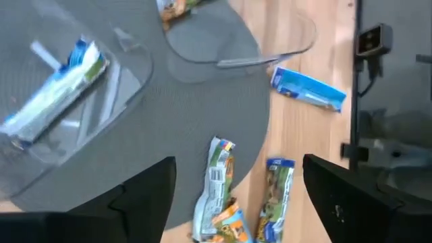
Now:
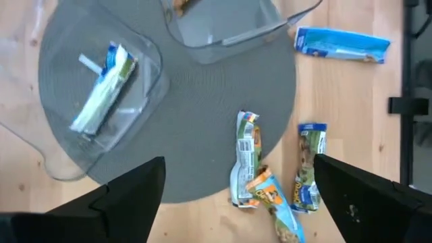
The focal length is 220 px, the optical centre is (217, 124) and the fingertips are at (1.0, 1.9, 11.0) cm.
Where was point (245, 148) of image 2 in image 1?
[216, 178]
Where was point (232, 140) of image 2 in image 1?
[201, 168]
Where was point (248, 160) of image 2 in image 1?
[217, 190]
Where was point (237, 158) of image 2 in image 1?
[205, 188]
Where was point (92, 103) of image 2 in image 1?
[40, 101]
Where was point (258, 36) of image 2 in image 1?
[250, 65]
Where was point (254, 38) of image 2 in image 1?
[246, 66]
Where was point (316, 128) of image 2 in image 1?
[284, 164]
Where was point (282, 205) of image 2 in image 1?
[246, 242]
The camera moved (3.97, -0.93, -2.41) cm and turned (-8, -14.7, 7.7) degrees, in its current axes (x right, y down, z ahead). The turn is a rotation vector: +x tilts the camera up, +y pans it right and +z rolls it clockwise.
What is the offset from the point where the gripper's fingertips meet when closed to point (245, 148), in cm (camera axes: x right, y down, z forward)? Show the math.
Match in image 1: (216, 178)
Lens distortion: small
Without the rotation = (216, 178) rotated by (8, 14.7, -7.7) degrees = (278, 143)
Disparity in x = 278 - 245 = 33 px
Pixels from centre = 278 - 217 = 61 px
Depth = (focal length * move right - pixels from centre * move ahead) / disparity = (220 * 3.97 - 61 * (-2.41)) / 33 = (873.4 - (-147.01)) / 33 = 1020.41 / 33 = 30.9 cm
Right of the camera = (x - centre x) * depth / focal length = (245 - 217) * 30.9 / 220 = 3.9 cm
Down from the camera = (y - centre y) * depth / focal length = (148 - 124) * 30.9 / 220 = 3.4 cm
Offset = (right, down, depth) - fingertips = (3.9, 3.4, 30.9) - (1.0, 1.9, 11.0) = (2.9, 1.5, 19.9) cm
Between the fingers? no
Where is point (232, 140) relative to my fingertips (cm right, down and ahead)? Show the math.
Match in image 1: (201, 168)
Lens distortion: small
Without the rotation = (201, 168) rotated by (8, 14.7, -7.7) degrees = (262, 135)
Disparity in x = 262 - 232 = 30 px
Pixels from centre = 262 - 217 = 45 px
Depth = (focal length * move right - pixels from centre * move ahead) / disparity = (220 * 3.97 - 45 * (-2.41)) / 30 = (873.4 - (-108.45)) / 30 = 981.85 / 30 = 32.7 cm
Right of the camera ≈ 2.1 cm
Down from the camera ≈ 2.5 cm
Offset = (right, down, depth) - fingertips = (2.1, 2.5, 32.7) - (1.0, 1.9, 11.0) = (1.1, 0.6, 21.7) cm
Between the fingers? no
